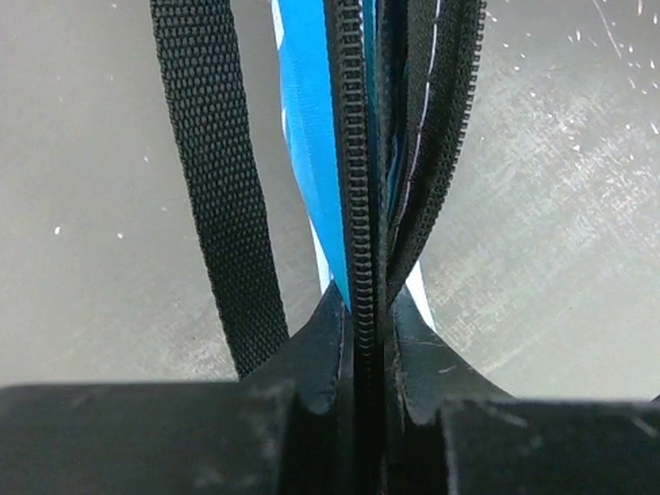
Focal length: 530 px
Range to the surface at (583, 288)? Answer: It's about 27.4cm away.
Which is closer: the surface at (123, 273), the surface at (441, 180)? Answer: The surface at (441, 180) is closer.
Could you estimate how far the surface at (298, 213) is from the camera? Answer: It's about 28.3cm away.
Next: the surface at (73, 194) or the surface at (333, 336), which is closer to the camera? Answer: The surface at (333, 336), it seems.
